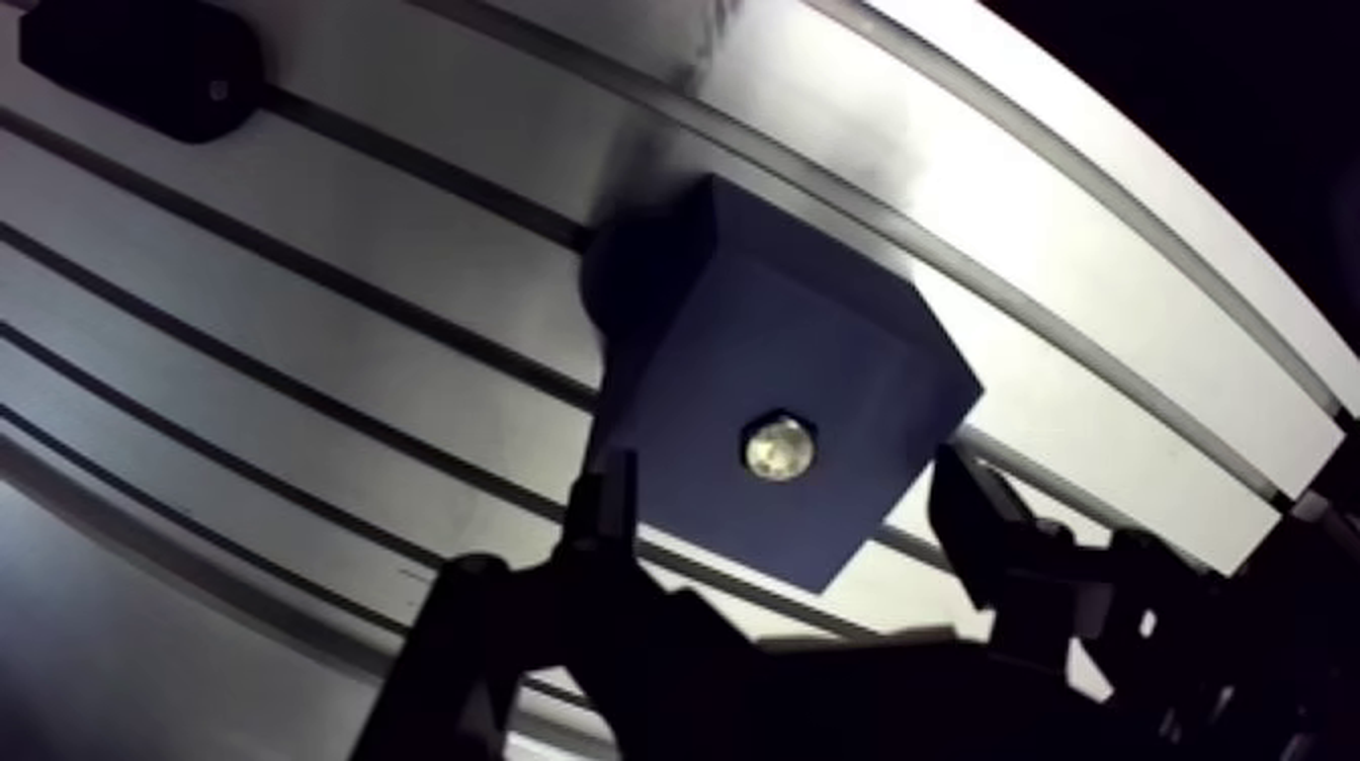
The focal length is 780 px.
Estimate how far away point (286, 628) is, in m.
0.323
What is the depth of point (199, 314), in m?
0.255
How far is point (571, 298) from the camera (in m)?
0.246
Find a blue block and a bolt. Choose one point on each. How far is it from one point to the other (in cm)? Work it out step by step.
Blue block: at (709, 345), depth ≈ 17.2 cm
Bolt: at (776, 446), depth ≈ 18.2 cm
Gap in the image plane ≈ 2.9 cm
Depth gap = 18.2 − 17.2 = 1.0 cm
Straight-line distance = √(gap in the image plane² + depth gap²) = √(2.9² + 1.0²) = 3.1 cm
